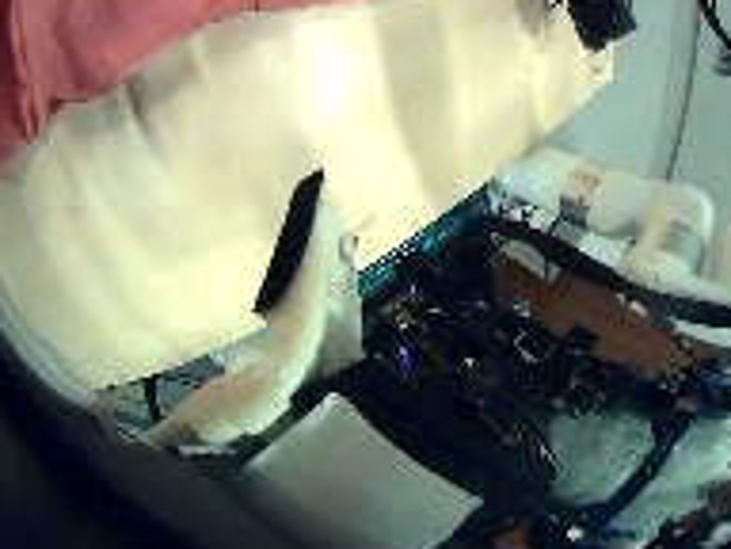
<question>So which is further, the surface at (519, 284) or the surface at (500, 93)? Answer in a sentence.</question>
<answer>For the surface at (519, 284) versus the surface at (500, 93), the deeper object is the surface at (519, 284).</answer>
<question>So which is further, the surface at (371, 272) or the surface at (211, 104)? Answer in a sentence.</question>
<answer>For the surface at (371, 272) versus the surface at (211, 104), the deeper object is the surface at (371, 272).</answer>
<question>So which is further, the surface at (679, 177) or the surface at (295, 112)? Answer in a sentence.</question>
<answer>For the surface at (679, 177) versus the surface at (295, 112), the deeper object is the surface at (679, 177).</answer>
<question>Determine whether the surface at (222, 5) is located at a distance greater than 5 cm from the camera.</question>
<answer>yes</answer>
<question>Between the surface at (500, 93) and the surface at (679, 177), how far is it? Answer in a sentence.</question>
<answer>The surface at (679, 177) and the surface at (500, 93) sit about 117.6 cm from each other.</answer>
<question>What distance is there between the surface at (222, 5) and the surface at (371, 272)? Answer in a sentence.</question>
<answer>In the real scene, the surface at (222, 5) and the surface at (371, 272) are separated by 35.3 cm, point to point.</answer>
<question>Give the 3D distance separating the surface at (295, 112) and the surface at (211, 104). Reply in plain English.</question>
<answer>Straight-line distance, the surface at (295, 112) to the surface at (211, 104): 6.1 cm.</answer>
